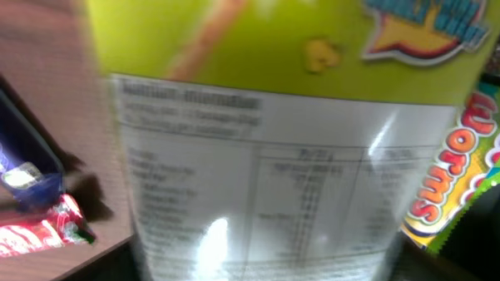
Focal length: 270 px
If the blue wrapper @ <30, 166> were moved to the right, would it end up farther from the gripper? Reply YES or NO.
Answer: NO
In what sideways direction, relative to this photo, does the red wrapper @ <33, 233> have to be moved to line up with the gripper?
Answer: right
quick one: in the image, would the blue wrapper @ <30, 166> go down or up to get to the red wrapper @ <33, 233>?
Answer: down
